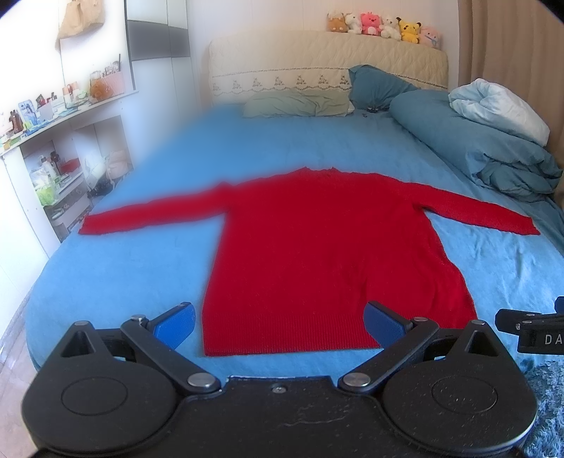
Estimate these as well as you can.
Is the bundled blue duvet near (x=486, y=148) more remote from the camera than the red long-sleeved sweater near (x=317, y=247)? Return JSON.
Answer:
{"estimate": true}
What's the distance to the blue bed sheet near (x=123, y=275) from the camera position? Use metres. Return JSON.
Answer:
{"estimate_m": 0.410}
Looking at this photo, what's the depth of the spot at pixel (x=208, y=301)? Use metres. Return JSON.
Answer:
{"estimate_m": 0.363}
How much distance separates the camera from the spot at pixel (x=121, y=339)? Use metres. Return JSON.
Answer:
{"estimate_m": 0.082}
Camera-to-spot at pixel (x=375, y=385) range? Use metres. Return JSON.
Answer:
{"estimate_m": 0.059}
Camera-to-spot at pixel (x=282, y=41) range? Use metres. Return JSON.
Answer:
{"estimate_m": 1.336}
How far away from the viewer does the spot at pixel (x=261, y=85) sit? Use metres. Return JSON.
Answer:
{"estimate_m": 1.496}
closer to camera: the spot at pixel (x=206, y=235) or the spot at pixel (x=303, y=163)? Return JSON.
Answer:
{"estimate": "spot at pixel (x=206, y=235)"}
